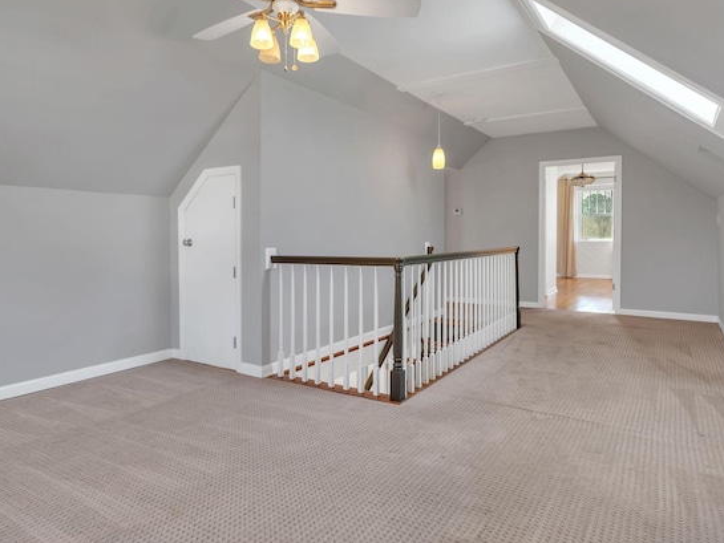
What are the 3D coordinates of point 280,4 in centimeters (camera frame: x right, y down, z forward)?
(-38, -127, 226)

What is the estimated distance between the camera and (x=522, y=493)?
6.89 ft

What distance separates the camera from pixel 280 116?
3994mm

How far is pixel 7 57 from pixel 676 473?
13.5ft

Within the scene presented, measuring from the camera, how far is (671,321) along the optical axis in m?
6.14

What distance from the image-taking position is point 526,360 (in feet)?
14.2

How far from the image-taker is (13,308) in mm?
3405

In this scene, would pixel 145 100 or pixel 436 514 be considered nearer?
pixel 436 514

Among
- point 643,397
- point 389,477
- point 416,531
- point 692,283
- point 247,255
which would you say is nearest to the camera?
point 416,531

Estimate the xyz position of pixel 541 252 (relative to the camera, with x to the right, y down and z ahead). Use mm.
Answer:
(2680, -280, 7197)

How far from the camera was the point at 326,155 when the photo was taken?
4.56 meters

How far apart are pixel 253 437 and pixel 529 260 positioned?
5.71m

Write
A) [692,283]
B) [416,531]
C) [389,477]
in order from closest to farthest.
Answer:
[416,531], [389,477], [692,283]

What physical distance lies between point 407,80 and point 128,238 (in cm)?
301

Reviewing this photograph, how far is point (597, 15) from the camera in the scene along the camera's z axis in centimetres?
236

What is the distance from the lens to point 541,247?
23.6 ft

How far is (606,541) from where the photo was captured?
5.82 ft

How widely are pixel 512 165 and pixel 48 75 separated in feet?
20.3

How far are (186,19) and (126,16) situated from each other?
363 mm

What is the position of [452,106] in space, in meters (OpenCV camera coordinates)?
(1.08, -1.97, 5.74)

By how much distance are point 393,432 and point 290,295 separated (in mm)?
1767

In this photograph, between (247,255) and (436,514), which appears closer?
(436,514)

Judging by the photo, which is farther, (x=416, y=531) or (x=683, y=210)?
(x=683, y=210)
